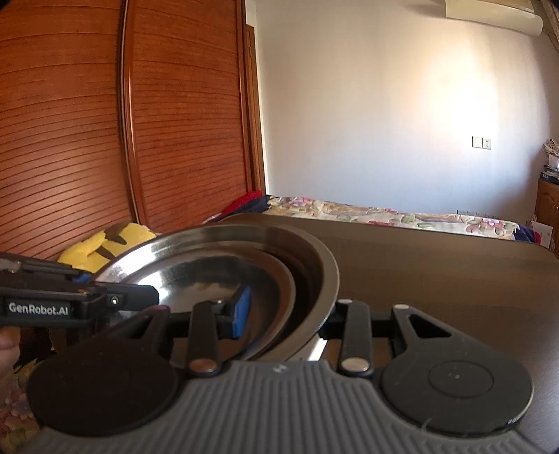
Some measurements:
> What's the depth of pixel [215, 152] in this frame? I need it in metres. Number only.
1.145
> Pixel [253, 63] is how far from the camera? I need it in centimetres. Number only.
199.3
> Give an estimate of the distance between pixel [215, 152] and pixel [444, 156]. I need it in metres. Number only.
1.636
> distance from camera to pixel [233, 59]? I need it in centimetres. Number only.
111.8
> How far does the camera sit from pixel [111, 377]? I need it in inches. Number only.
1.7
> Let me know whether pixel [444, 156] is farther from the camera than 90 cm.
yes
